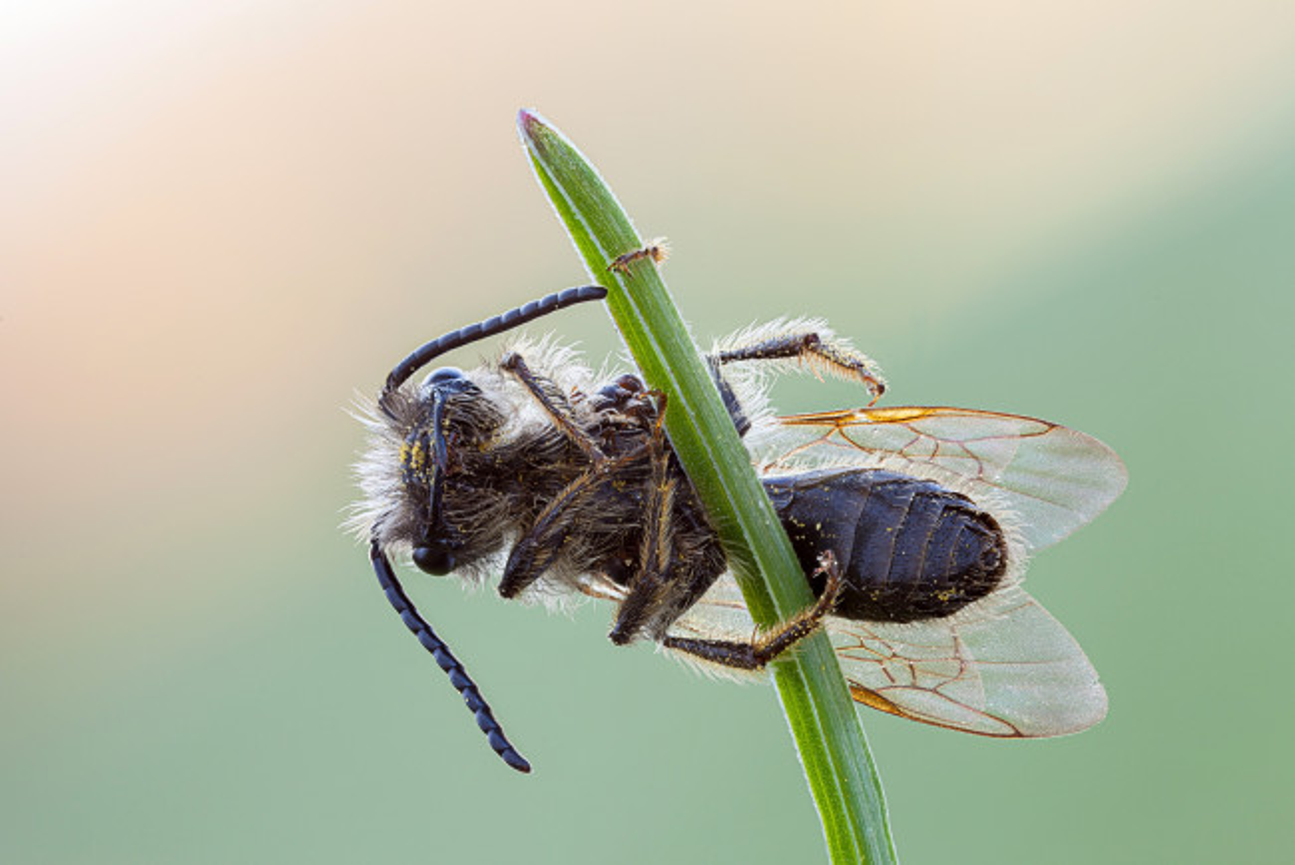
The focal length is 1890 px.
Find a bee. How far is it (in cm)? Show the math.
Location: (664, 567)
Endpoints: (365, 453), (1076, 644)
Apparent span = sqrt((1076 - 365)^2 + (644 - 453)^2) = 736 px
Actual span: about 1.1 cm
Distance from the camera = focal length * actual span / apparent span = 1890 * 1.1 / 736 = 2.8 cm
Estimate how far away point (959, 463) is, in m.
0.029
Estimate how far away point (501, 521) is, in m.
0.028
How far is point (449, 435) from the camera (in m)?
0.028
